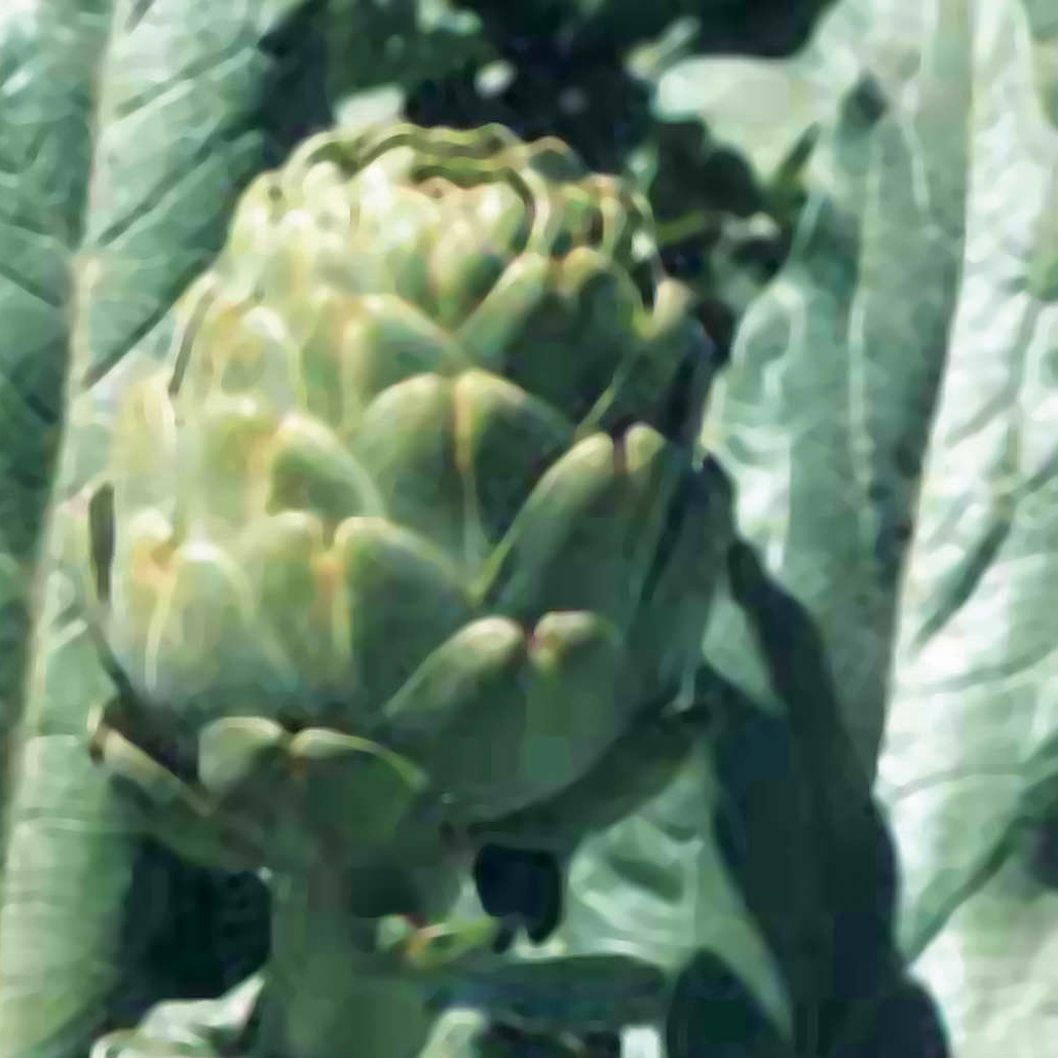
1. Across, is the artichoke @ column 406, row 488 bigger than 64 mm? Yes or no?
yes
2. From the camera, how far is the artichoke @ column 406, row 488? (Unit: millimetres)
Somewhere near 430 mm.
